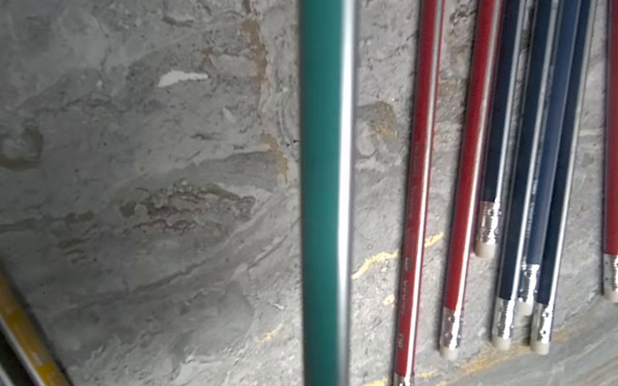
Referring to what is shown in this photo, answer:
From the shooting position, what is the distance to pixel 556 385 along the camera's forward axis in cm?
17.3

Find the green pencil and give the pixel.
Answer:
[325,149]

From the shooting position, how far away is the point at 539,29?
0.157 m

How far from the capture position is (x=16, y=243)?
0.139 m

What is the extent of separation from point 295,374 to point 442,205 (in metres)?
0.079

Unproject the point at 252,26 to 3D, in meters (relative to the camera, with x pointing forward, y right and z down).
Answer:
(0.145, -0.017, -0.048)

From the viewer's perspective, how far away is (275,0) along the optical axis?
146 mm

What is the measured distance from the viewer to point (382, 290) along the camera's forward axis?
15.8 cm

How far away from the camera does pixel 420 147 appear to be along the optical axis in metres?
0.153

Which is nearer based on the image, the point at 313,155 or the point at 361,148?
the point at 313,155

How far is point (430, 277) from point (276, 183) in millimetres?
66

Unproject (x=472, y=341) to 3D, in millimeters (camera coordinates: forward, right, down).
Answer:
(165, 65, 55)

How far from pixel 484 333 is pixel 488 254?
32 millimetres

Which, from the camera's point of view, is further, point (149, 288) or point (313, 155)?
point (149, 288)

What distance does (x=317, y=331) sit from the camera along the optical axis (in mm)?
69

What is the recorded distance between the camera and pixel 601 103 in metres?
0.166

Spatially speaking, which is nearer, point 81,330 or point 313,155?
point 313,155

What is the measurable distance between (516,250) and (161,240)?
126 mm
